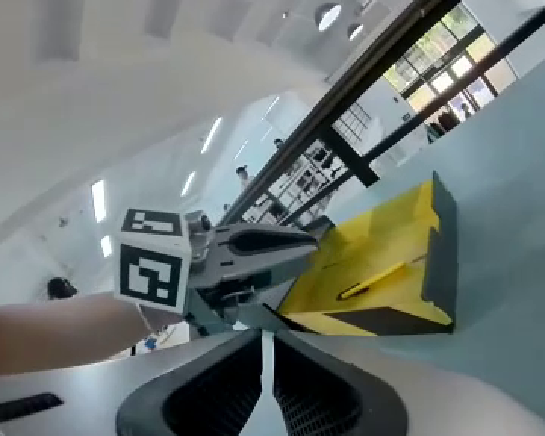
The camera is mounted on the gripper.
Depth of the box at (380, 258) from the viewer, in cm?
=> 29.0 cm.
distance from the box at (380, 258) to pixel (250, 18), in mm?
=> 4886 mm.
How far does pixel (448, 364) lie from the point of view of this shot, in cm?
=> 12.9 cm.
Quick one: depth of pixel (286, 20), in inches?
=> 153.8 in.
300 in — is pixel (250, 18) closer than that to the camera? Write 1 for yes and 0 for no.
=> 1
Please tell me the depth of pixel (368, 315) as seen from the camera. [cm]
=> 19.2 cm.
